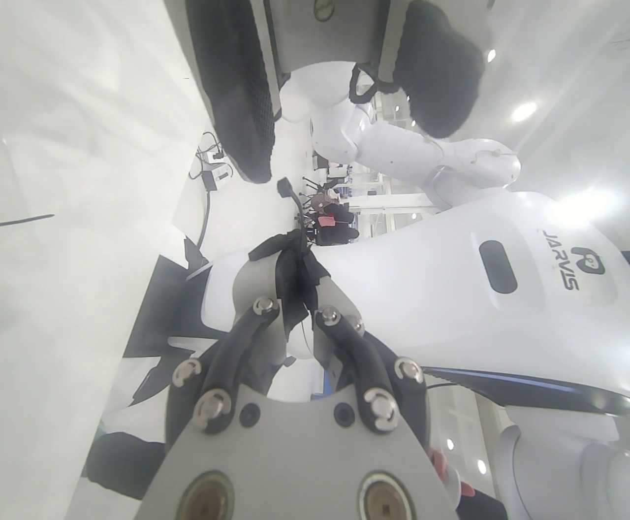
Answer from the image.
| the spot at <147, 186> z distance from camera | 33 cm. |
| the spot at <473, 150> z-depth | 40 cm. |
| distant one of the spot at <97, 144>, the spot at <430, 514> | The spot at <97, 144>. |
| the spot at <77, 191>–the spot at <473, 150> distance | 60 cm. |
